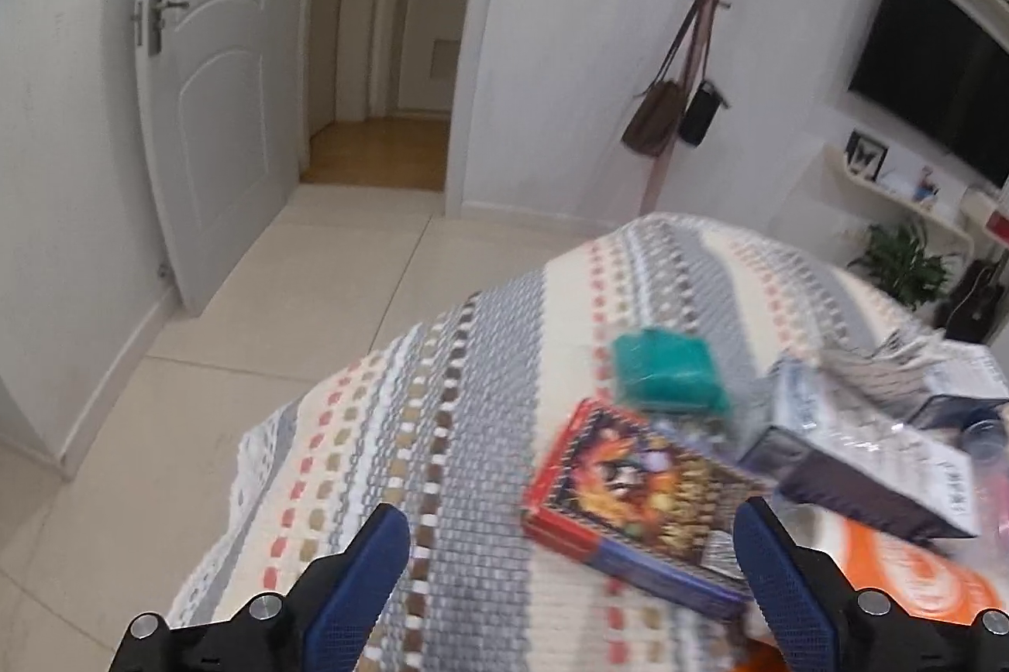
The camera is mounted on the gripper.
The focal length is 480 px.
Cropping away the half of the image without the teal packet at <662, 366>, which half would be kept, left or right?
right
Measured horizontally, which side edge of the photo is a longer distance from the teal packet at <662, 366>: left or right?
left
